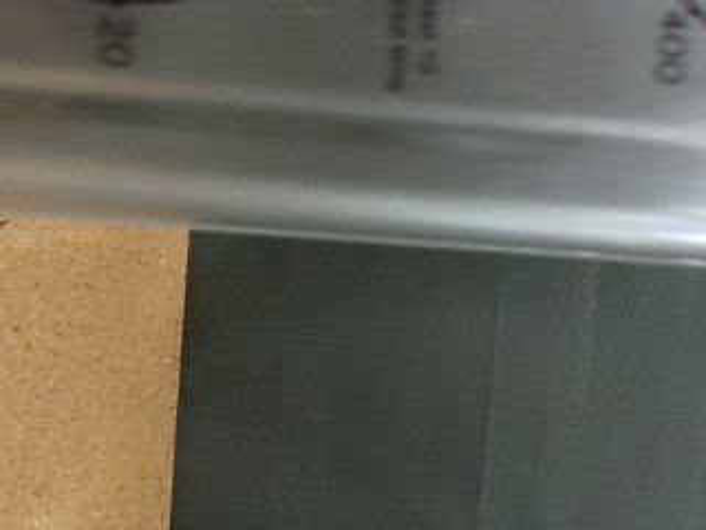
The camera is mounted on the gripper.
Seen from the camera, the spot at (594,204) lies at a depth of 6 cm.
Between the spot at (102,272) and the spot at (349,394), the one lying at greater depth is the spot at (349,394).
The z-distance from the camera to the spot at (71,398) is 29 cm.
The Euclidean distance from the spot at (25,334) to the spot at (594,204) measures 24 cm.
The spot at (25,334) and the spot at (504,270) differ in depth, and the closer of them is the spot at (25,334).
In camera coordinates, the spot at (354,486) has a depth of 42 cm.
